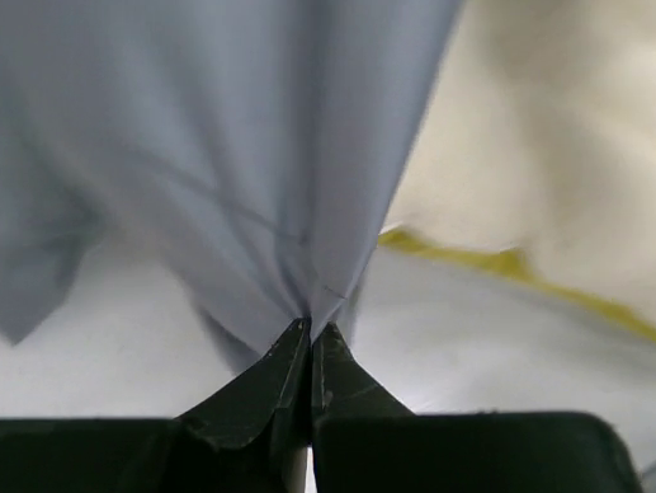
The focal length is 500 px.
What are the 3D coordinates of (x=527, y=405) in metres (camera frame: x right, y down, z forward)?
(0.154, 0.123, 0.374)

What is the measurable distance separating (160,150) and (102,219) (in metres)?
0.088

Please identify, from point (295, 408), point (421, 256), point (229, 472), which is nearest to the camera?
point (229, 472)

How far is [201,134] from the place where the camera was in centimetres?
26.2

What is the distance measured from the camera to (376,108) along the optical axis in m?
0.213

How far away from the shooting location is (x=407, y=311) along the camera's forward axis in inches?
14.30

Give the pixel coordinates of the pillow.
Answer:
(581,155)

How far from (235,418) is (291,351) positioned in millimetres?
38

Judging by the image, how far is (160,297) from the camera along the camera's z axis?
326 millimetres

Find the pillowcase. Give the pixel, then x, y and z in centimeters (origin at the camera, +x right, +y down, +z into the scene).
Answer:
(239, 155), at (-4.5, -4.6, 25.4)

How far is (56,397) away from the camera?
0.997 ft

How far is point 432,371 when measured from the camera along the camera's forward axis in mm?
361

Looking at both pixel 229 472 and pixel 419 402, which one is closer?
pixel 229 472

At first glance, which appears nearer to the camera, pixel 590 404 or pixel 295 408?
pixel 295 408

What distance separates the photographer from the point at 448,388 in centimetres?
36.2

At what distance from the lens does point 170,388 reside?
1.050 feet

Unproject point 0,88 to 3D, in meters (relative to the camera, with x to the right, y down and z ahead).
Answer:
(-0.191, -0.092, 0.294)

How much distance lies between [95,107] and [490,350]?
12.21 inches

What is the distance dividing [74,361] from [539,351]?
0.335 meters
